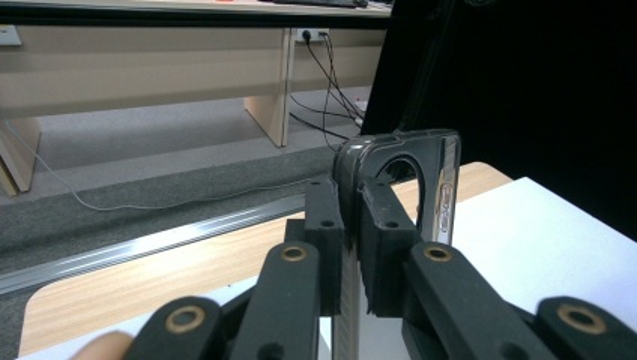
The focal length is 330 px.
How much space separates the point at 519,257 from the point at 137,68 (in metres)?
1.470

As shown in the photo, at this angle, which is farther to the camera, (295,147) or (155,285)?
(295,147)

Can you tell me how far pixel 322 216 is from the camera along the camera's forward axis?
0.277 feet

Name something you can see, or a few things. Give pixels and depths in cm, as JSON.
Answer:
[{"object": "grey case", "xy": [428, 186], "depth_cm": 15.0}]

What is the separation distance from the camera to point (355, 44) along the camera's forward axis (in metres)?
1.713

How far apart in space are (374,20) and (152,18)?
2.573ft

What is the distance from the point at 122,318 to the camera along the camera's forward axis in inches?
13.71

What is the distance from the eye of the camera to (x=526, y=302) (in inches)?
15.83

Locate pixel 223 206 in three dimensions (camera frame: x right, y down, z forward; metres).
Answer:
(-0.425, 0.116, 1.463)

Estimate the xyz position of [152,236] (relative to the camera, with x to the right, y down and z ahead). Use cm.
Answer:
(-64.8, 21.9, 127.2)

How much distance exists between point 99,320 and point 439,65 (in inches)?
55.81

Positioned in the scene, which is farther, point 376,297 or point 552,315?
point 376,297

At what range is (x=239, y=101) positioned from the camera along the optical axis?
7.762ft

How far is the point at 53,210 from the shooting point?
1.326 metres

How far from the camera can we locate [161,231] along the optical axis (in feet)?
4.267

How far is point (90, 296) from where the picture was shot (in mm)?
365

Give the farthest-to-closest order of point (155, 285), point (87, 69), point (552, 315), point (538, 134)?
1. point (87, 69)
2. point (538, 134)
3. point (155, 285)
4. point (552, 315)

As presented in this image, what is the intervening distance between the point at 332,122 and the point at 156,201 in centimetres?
124.9
